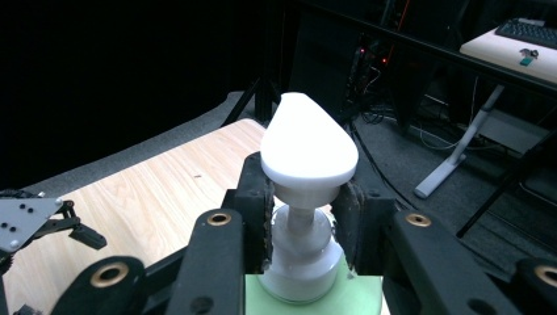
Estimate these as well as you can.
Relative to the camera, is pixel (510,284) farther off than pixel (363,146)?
no
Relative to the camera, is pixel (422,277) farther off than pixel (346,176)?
no
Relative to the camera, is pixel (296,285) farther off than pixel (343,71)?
no
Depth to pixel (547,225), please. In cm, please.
The depth is 137.5cm.
